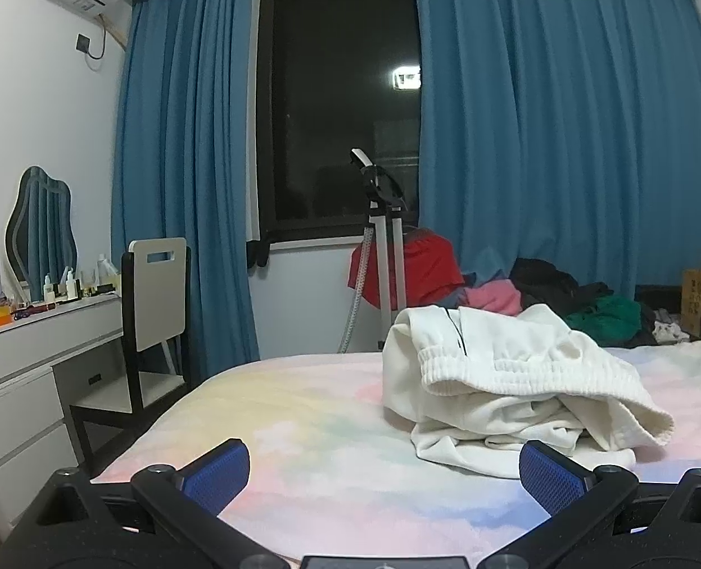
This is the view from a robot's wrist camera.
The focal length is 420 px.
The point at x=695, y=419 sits 16 in from the camera.
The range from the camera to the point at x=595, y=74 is 57 in.
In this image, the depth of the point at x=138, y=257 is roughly 49 in.
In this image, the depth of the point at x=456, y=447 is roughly 18 in.
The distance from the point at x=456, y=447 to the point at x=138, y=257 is 46 in.
